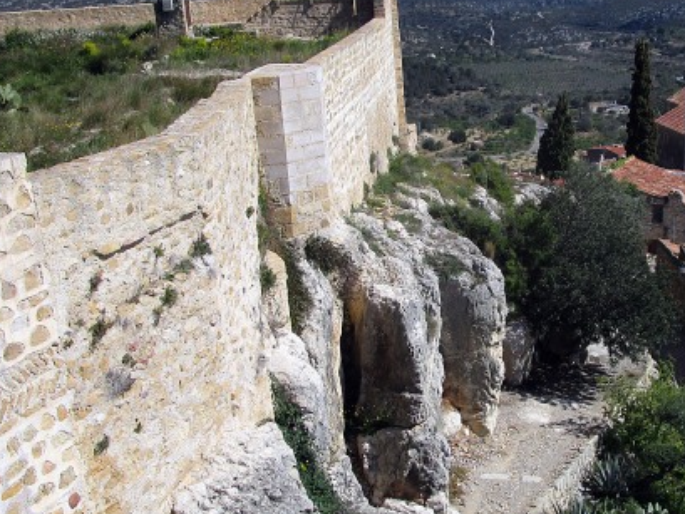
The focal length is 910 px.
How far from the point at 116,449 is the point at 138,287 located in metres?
1.12

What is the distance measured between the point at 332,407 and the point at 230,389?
235 cm

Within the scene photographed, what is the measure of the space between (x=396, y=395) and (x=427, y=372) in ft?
2.03

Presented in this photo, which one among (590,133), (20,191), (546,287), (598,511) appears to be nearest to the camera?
(20,191)

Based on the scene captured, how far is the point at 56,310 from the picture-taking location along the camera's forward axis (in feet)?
19.0

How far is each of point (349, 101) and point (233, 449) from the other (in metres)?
6.12

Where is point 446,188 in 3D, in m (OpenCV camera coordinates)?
(1.88, -1.24, 16.27)

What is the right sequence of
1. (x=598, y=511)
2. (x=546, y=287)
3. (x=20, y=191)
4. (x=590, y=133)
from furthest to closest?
(x=590, y=133) → (x=546, y=287) → (x=598, y=511) → (x=20, y=191)

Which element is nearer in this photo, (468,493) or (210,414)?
(210,414)

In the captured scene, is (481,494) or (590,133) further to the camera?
(590,133)

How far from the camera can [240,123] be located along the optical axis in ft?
29.2

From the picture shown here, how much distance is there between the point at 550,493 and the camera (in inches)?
495

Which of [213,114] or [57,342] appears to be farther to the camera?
[213,114]

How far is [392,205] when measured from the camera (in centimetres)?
1390

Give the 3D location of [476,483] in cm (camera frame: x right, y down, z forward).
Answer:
(191, 323, 1284)

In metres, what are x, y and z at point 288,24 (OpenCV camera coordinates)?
(-1.07, -4.73, 18.63)

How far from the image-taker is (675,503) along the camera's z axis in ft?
42.5

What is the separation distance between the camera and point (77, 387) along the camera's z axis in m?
6.02

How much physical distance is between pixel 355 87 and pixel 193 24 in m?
6.56

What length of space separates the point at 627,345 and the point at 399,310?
24.3ft

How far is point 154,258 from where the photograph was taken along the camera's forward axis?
6780mm

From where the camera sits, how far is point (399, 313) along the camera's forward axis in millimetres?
10941

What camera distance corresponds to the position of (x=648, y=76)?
31.9m
